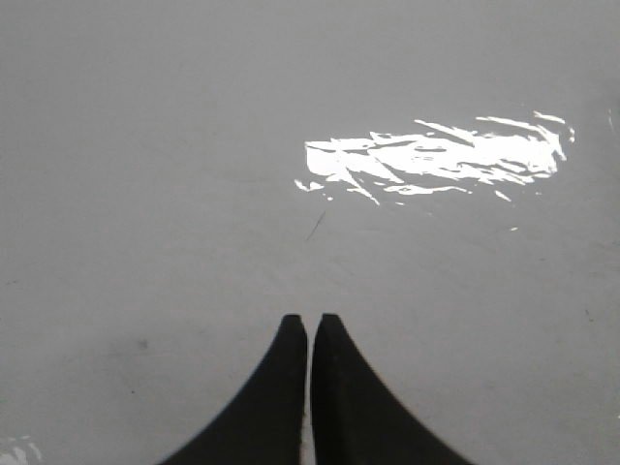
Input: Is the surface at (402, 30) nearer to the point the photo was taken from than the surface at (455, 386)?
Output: no
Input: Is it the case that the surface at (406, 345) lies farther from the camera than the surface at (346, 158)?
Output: no
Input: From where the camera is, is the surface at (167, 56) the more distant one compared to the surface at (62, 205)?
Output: yes
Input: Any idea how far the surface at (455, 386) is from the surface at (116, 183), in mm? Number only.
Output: 168
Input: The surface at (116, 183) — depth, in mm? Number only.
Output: 216
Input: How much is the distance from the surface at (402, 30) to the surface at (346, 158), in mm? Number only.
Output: 85
